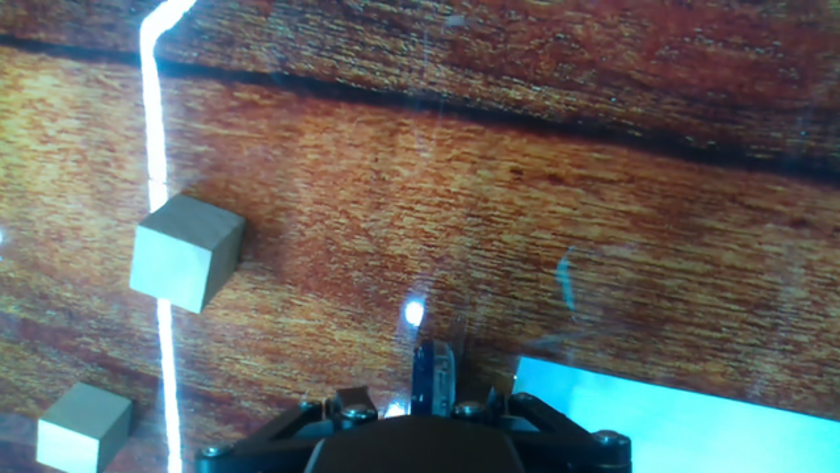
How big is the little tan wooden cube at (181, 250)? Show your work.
Actual size ≈ 4.2 cm
Endpoints: (137, 234), (234, 270)
Apparent size = √((234 - 137)² + (270 - 234)²) = 103 px
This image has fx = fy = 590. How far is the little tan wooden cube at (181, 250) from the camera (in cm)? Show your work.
Depth = focal length × actual size / apparent size = 590 × 4.2 / 103 = 24.1 cm
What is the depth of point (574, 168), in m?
0.221
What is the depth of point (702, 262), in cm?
22.9
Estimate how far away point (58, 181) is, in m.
0.253
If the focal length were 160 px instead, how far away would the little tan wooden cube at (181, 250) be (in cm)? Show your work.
Depth = focal length × actual size / apparent size = 160 × 4.2 / 103 = 6.5 cm
